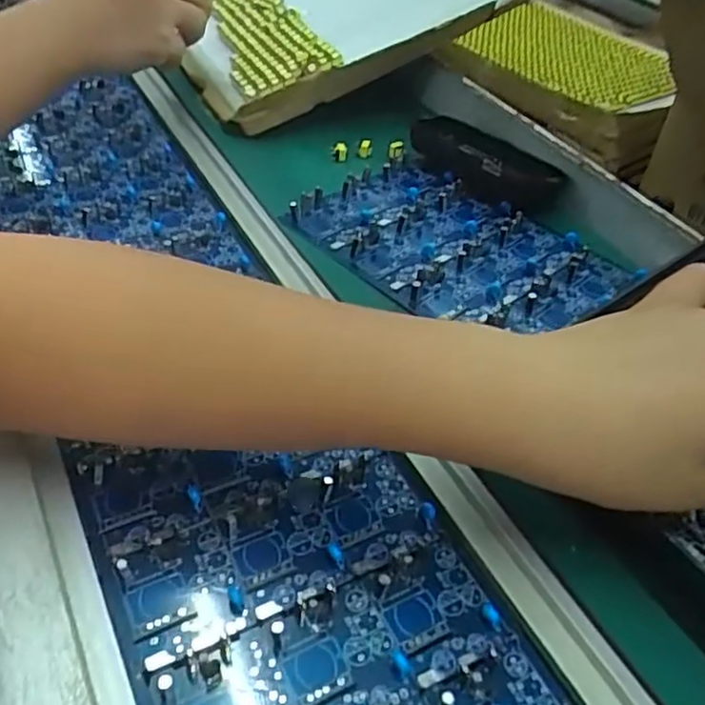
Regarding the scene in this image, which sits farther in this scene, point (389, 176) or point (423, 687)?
point (389, 176)

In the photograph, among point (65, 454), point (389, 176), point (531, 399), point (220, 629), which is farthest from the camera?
point (389, 176)

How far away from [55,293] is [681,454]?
0.222 meters

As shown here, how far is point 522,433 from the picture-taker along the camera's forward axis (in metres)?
0.228

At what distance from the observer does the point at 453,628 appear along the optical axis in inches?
10.21

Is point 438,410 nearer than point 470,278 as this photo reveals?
Yes

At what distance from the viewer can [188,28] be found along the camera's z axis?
47.5 centimetres

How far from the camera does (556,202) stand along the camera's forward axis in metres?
0.428

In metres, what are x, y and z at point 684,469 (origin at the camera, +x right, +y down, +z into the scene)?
(0.111, 0.039, 0.225)

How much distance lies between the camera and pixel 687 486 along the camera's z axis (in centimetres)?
22.9

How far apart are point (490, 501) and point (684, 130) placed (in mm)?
472

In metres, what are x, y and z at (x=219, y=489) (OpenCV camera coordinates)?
(-0.058, 0.060, 0.296)

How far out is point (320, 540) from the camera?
0.922ft

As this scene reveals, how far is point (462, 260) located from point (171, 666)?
261 mm

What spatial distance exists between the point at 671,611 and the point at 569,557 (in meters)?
0.040

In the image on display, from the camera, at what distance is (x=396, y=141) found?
477 millimetres

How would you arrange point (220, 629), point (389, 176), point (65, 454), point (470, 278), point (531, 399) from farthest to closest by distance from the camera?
point (389, 176) > point (470, 278) > point (65, 454) > point (220, 629) > point (531, 399)

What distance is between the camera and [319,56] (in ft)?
1.655

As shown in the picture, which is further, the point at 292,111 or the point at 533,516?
the point at 292,111

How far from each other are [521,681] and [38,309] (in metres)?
0.220

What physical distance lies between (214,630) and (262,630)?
1.8 centimetres

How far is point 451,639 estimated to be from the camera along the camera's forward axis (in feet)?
0.839

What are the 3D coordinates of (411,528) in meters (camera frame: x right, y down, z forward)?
(0.025, 0.075, 0.289)
